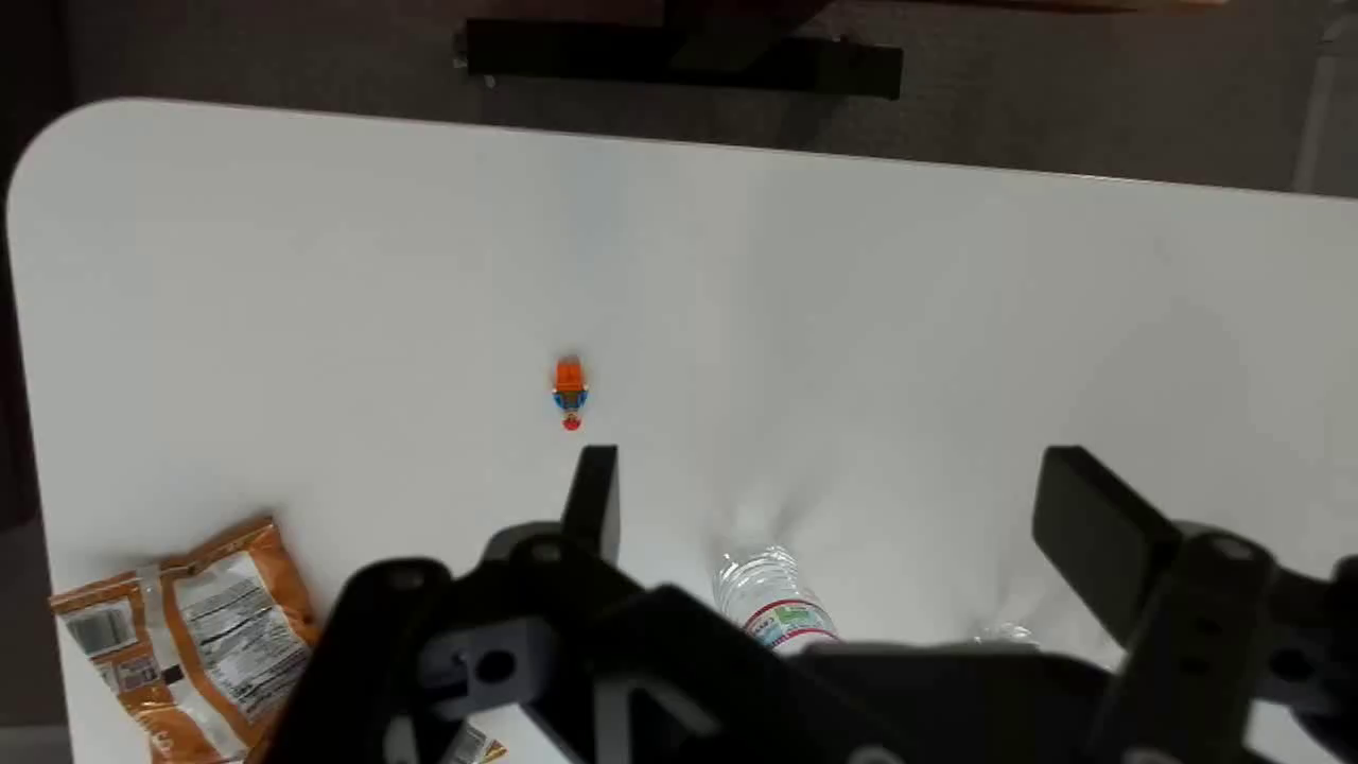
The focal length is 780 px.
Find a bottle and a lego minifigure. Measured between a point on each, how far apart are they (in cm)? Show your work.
Bottle: pixel (785, 605), depth ≈ 46.5 cm
Lego minifigure: pixel (570, 389), depth ≈ 51.3 cm
Difference in the image plane ≈ 18.7 cm
Depth difference = 51.3 - 46.5 = 4.8 cm
Distance = √(difference in the image plane² + depth difference²) = √(18.7² + 4.8²) = 19.3 cm
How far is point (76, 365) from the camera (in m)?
0.480
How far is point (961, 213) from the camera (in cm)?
53.0
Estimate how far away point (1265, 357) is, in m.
0.587
